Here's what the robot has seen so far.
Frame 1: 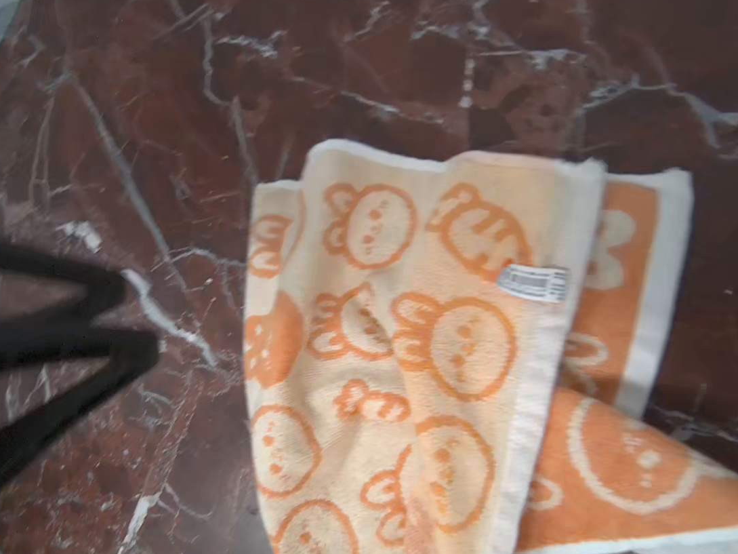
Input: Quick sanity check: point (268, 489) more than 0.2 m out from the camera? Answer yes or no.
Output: yes
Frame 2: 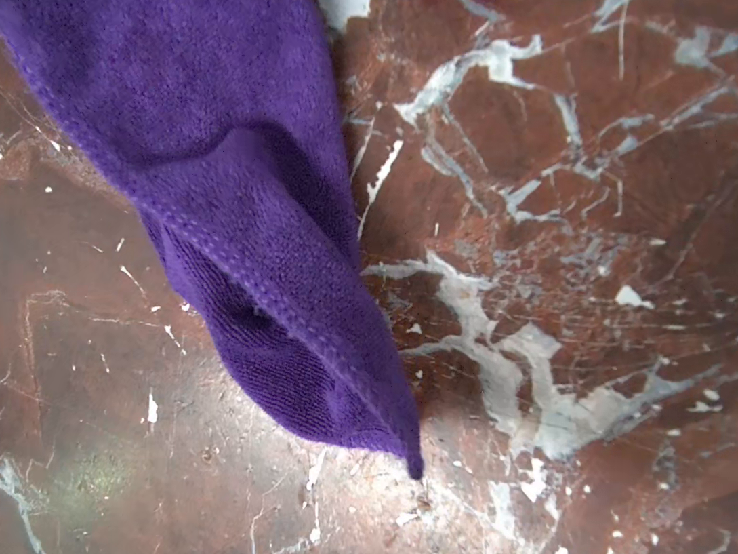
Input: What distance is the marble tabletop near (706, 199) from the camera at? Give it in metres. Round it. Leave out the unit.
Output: 0.12
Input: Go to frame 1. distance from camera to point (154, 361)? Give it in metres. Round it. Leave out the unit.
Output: 0.16
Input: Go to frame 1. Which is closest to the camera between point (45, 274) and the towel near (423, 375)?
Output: point (45, 274)
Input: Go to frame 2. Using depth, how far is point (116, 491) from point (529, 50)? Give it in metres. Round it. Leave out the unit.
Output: 0.22
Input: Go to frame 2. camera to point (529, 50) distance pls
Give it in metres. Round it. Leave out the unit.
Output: 0.14
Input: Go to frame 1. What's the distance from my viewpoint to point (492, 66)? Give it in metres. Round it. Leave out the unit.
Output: 0.28
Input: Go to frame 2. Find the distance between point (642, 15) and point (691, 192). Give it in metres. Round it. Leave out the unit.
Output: 0.04
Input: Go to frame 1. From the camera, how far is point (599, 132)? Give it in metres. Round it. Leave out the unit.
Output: 0.26
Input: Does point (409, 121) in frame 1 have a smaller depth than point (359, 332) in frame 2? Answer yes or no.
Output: no
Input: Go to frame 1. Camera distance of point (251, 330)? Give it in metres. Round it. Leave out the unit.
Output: 0.28
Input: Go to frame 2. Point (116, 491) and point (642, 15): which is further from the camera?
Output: point (116, 491)
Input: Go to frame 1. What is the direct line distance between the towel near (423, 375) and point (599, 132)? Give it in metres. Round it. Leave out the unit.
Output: 0.15
